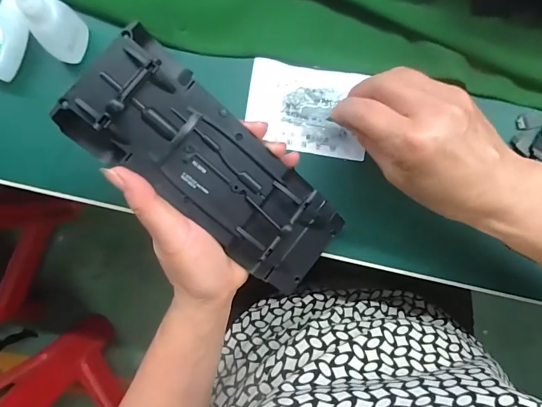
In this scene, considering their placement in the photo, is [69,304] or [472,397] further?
[69,304]

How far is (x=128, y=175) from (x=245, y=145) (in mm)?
75

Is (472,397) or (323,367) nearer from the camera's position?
(472,397)

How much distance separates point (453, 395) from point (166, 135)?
233 millimetres

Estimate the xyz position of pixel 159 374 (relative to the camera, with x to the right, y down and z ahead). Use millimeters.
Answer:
(-80, 124, 272)

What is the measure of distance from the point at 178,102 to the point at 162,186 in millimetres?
51

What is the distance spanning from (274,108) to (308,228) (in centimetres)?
10.1

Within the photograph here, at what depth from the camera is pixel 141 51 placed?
0.213 m

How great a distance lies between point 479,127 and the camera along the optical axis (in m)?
0.225

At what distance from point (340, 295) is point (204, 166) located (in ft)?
0.726

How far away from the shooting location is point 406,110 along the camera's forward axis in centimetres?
22.7

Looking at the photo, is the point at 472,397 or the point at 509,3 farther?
the point at 509,3

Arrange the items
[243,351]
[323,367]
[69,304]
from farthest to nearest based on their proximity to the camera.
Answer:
[69,304] > [243,351] > [323,367]

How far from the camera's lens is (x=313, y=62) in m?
0.323

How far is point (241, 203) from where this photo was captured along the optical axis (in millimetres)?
251

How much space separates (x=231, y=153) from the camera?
243mm

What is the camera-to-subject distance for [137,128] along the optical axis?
0.222 meters

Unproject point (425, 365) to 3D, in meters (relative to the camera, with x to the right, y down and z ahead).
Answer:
(0.121, 0.127, 0.296)

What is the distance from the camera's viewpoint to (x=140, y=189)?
0.718ft

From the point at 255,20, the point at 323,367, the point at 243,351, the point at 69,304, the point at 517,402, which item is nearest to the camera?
the point at 517,402

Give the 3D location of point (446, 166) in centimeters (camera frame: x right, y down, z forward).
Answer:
(10.2, -2.1, 21.8)

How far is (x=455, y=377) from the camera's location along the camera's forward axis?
0.251 meters

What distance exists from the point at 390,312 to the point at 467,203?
0.189 m
